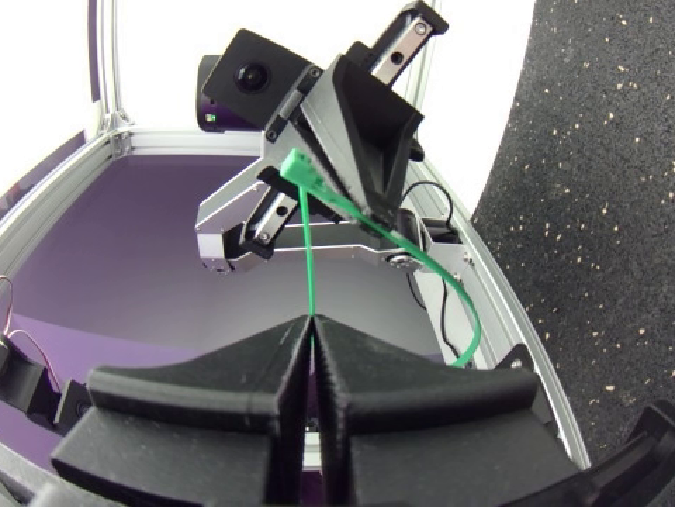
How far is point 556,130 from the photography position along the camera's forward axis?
0.28 m

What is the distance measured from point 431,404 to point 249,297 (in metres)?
1.49

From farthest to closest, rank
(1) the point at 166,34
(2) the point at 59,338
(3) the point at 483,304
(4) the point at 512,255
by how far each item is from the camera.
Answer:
(2) the point at 59,338 → (1) the point at 166,34 → (3) the point at 483,304 → (4) the point at 512,255

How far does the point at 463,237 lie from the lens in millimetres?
453

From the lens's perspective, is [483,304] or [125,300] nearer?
[483,304]

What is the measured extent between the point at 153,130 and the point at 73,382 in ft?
2.23

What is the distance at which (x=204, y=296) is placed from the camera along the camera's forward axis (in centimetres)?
141.8

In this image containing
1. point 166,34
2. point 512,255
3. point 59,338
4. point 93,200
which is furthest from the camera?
point 93,200

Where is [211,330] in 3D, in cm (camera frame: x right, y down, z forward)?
(-56.4, 35.3, 134.1)

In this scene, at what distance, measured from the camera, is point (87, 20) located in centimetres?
40.9

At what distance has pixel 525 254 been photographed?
344 mm

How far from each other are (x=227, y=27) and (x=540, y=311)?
78.2 centimetres

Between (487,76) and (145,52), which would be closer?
(487,76)

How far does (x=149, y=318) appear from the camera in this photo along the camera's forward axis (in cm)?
129.6

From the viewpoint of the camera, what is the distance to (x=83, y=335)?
1.16 meters

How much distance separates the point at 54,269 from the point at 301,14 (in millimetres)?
1805

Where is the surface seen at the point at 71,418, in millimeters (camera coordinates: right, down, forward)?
(-201, 133, 156)

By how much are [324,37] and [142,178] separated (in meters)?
1.73

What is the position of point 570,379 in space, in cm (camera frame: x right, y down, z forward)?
(24.0, 13.1, 24.5)

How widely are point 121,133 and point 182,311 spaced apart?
949mm

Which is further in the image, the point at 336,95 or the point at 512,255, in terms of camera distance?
the point at 512,255

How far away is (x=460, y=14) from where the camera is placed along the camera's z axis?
1.488ft

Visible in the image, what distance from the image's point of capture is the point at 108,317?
1239mm
